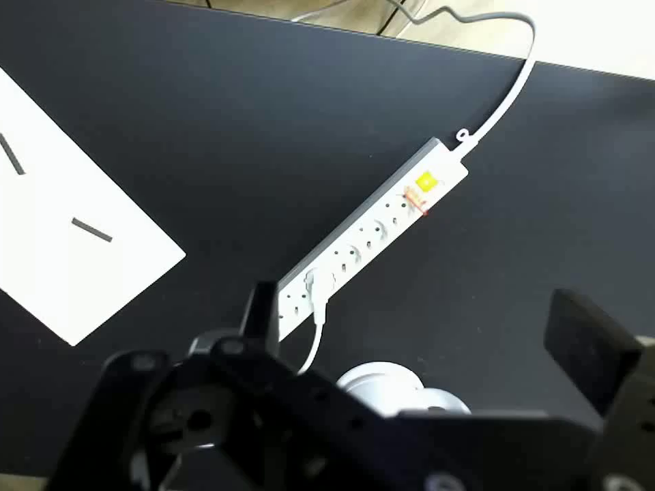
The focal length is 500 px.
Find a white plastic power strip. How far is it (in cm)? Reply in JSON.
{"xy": [432, 171], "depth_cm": 55.8}
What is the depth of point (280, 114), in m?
0.563
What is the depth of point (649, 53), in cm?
134.8
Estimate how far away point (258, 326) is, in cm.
12.9
